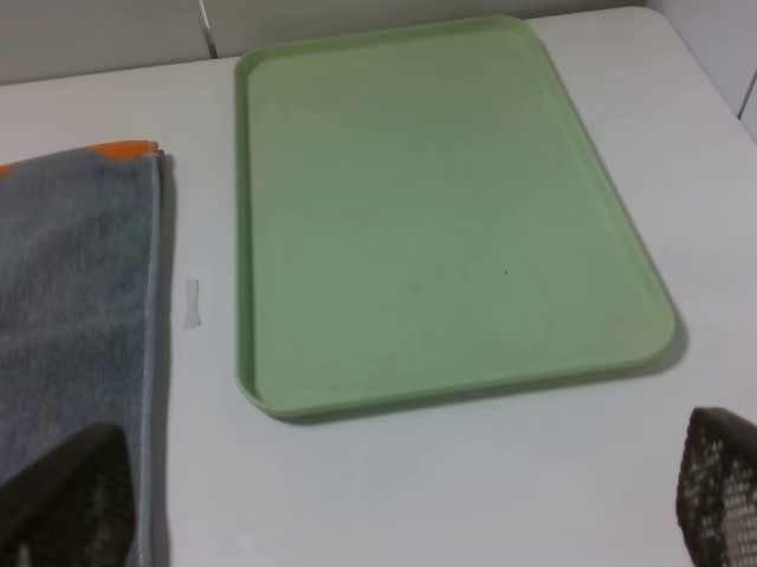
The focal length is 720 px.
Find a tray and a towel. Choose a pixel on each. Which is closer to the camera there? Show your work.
Tray: at (438, 213), depth ≈ 51.4 cm
Towel: at (71, 320), depth ≈ 45.8 cm
Compare the depths: 45.8 < 51.4
Closer: towel
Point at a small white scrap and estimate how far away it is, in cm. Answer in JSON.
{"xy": [192, 302], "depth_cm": 47.4}
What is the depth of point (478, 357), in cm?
43.6
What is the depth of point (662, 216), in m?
0.502
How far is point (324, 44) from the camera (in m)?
0.641
